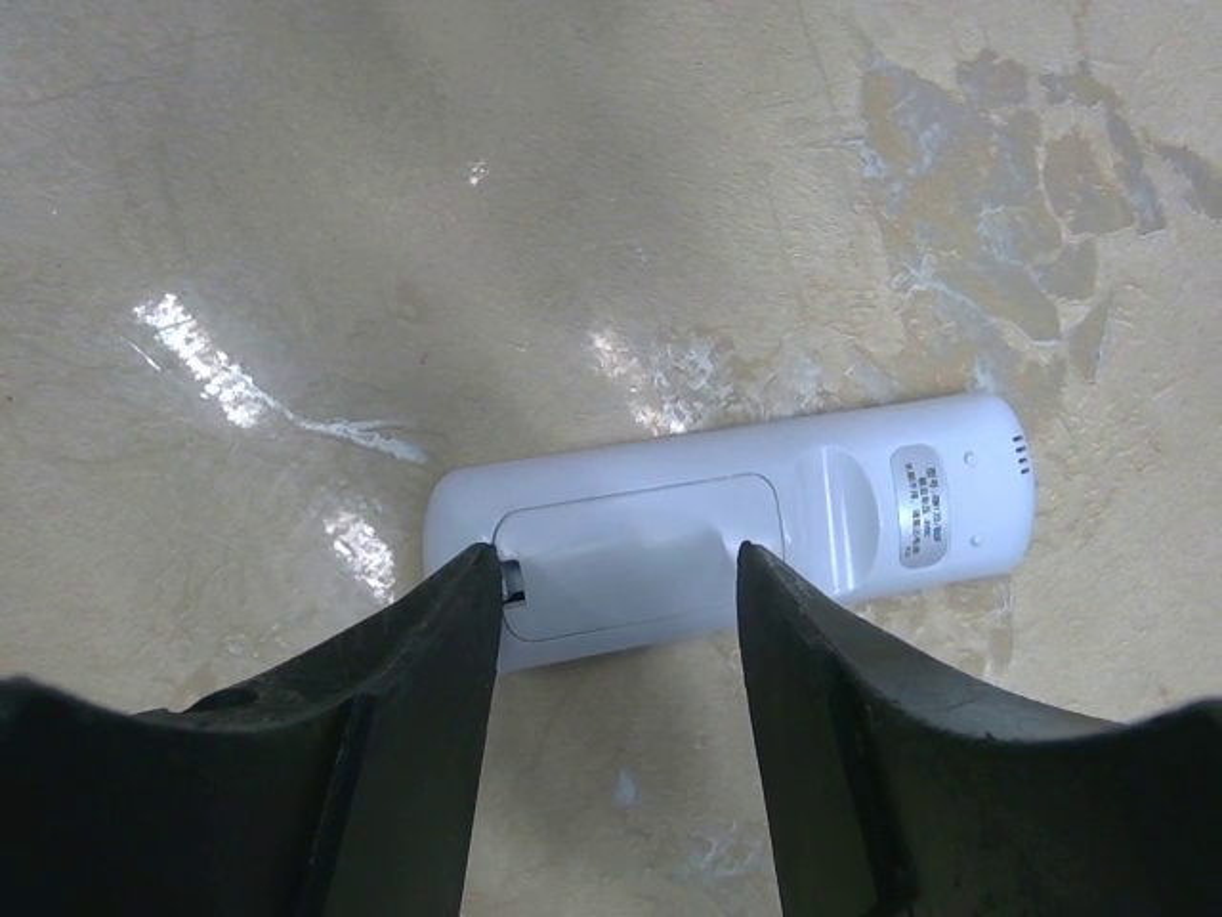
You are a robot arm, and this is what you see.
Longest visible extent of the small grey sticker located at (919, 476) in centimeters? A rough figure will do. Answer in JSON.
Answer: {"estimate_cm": 3}
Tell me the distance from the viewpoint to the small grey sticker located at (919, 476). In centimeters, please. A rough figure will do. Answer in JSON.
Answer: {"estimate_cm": 17}
